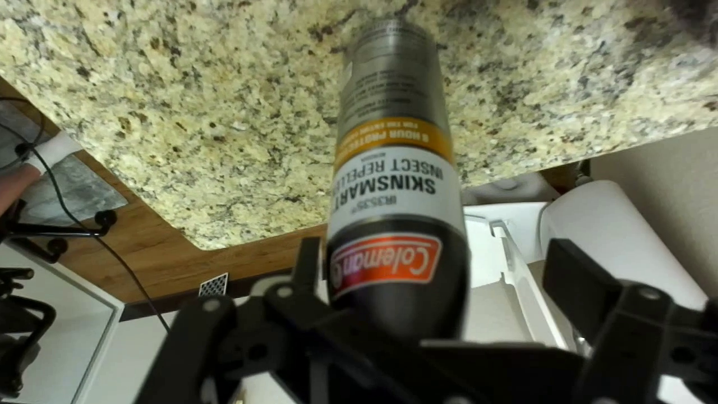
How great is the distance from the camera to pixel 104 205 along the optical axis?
1.637 meters

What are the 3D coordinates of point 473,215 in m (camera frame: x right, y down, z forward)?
(0.273, 0.028, 0.983)

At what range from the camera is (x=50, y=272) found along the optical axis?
6.538 feet

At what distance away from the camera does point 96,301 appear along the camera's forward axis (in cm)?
214.2

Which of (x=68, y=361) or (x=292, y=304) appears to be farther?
(x=68, y=361)

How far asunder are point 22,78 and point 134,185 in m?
0.096

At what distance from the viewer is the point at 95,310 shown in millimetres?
2123

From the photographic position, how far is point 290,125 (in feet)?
0.870

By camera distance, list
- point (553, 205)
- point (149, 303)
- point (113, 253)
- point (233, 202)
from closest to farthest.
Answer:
point (233, 202) < point (553, 205) < point (113, 253) < point (149, 303)

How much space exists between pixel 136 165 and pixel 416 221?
24.7 centimetres

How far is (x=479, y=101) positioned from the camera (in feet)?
0.814

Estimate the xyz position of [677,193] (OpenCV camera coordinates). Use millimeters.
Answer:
(563, -19, 728)

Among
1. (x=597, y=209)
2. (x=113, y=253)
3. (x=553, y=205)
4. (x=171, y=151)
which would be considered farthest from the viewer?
(x=113, y=253)

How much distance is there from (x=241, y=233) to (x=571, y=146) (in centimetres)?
26.4

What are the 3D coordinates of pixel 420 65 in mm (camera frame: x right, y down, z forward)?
(28, -62, 183)

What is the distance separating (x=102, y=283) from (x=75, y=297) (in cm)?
13.2

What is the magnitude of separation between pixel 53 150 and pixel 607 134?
61.14 inches

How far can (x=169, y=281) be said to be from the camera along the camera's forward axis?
6.789ft

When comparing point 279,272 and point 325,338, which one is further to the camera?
point 279,272

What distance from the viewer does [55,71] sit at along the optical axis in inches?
9.53

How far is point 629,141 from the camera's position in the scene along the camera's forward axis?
0.880 feet

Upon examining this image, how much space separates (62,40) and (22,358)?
5.329ft
